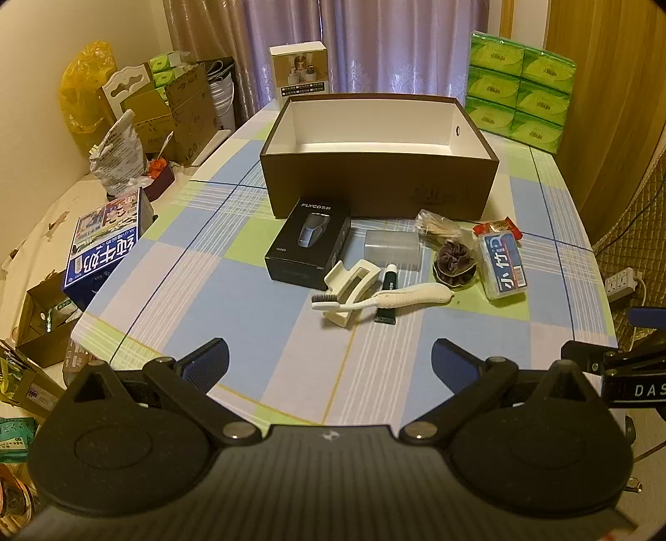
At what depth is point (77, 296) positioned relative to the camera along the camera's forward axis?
52.0 cm

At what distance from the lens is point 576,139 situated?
0.642 metres

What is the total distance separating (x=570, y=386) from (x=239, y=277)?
40.3 centimetres

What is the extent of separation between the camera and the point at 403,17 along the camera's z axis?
1.130 metres

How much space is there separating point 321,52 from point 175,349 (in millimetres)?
694

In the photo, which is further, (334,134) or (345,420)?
(334,134)

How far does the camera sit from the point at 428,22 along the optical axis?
111.0 centimetres

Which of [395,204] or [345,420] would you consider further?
[395,204]

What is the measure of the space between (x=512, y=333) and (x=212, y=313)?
0.384 meters

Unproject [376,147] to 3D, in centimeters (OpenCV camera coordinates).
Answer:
(9.7, -24.8, 61.4)

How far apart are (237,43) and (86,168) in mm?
1112

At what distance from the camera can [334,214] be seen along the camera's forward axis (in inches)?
16.83

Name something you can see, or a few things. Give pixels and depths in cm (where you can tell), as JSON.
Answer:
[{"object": "clear case", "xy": [391, 248]}, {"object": "blue floss box", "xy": [502, 266], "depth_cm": 35.1}, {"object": "dark scrunchie", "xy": [456, 264], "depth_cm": 36.8}, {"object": "checked tablecloth", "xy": [258, 316], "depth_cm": 37.5}, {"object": "red snack packet", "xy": [498, 228]}, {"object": "black shaver box", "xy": [310, 241], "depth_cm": 39.2}]

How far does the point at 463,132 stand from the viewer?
50.4cm

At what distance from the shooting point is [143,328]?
0.365 m

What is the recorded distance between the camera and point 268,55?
1.445 m

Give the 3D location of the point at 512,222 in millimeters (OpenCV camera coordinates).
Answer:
(290, -69, 432)
